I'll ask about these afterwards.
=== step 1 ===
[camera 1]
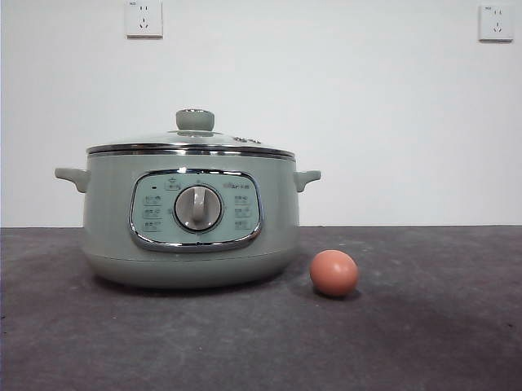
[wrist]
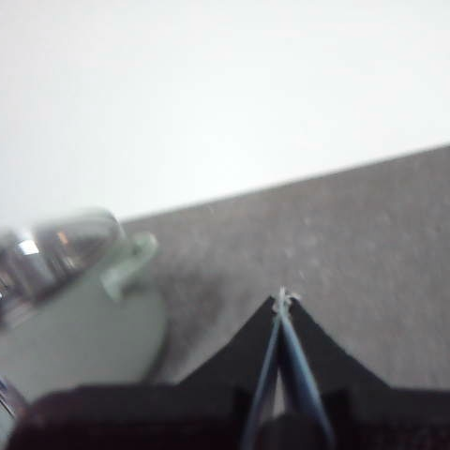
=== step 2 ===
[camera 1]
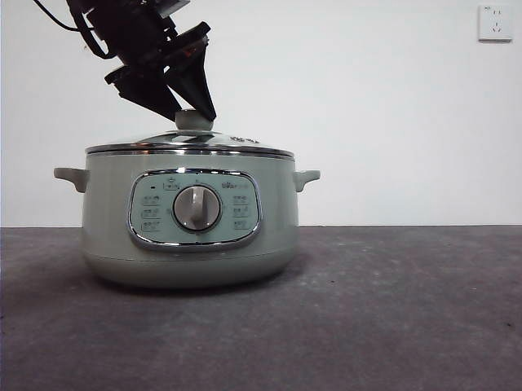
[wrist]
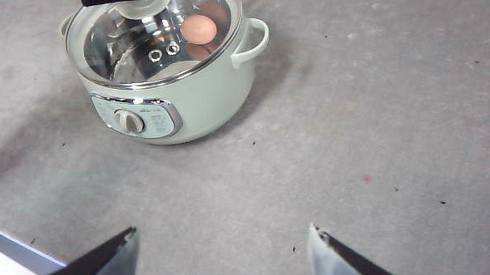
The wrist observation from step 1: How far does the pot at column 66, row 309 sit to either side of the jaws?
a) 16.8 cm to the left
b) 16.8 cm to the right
a)
